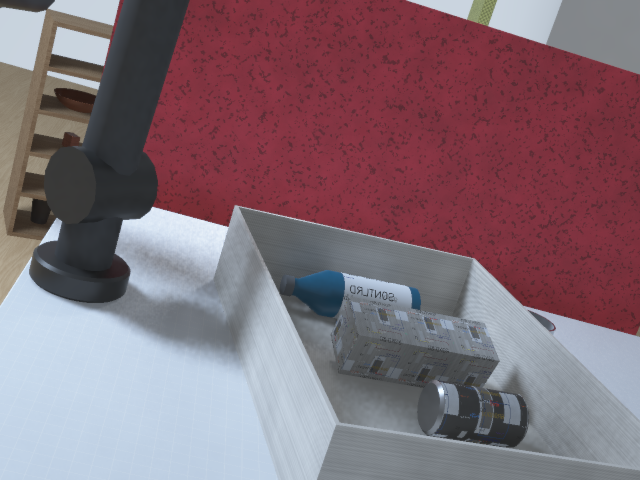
Taking depth into account, the bottle seen at (x=337, y=288) and the box seen at (x=411, y=345) are 19 cm apart.
The distance between the camera and the can seen at (x=472, y=414) comes out to 110 cm.
The actual distance between the can seen at (x=472, y=414) and pixel (x=217, y=218) is close to 78 cm.
Checking pixel (x=315, y=435) against the box seen at (x=411, y=345), the farther from the camera turns out to be the box seen at (x=411, y=345).
As the crow flies, pixel (x=264, y=418) to pixel (x=477, y=341) is 36 cm.
